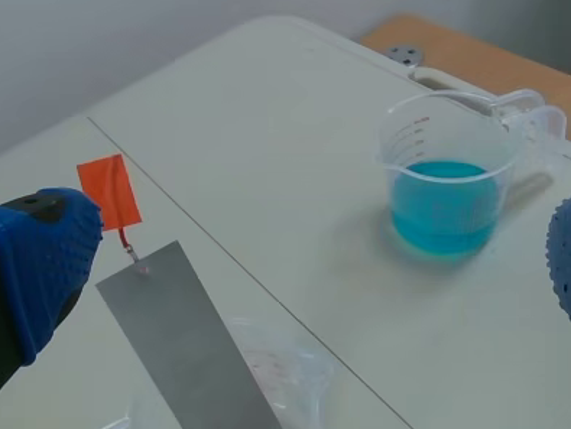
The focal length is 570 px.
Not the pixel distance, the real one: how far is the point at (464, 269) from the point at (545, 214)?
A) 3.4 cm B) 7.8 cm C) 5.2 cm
B

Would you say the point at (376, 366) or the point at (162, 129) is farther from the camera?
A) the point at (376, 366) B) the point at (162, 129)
B

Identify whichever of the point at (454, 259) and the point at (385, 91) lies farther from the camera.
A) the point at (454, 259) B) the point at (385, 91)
B

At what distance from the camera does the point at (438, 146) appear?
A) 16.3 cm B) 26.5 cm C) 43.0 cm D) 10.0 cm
C

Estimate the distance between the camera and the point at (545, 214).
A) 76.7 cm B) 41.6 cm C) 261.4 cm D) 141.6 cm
B

